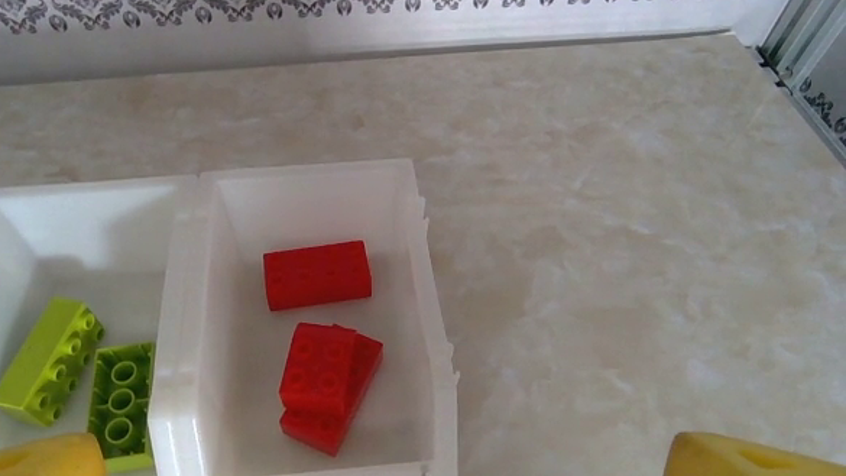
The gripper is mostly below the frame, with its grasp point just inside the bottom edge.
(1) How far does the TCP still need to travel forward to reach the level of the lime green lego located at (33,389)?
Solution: 6.3 in
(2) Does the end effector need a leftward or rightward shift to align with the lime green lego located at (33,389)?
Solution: Left
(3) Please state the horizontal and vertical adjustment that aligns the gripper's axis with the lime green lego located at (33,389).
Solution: Left by 7.1 in and down by 4.7 in
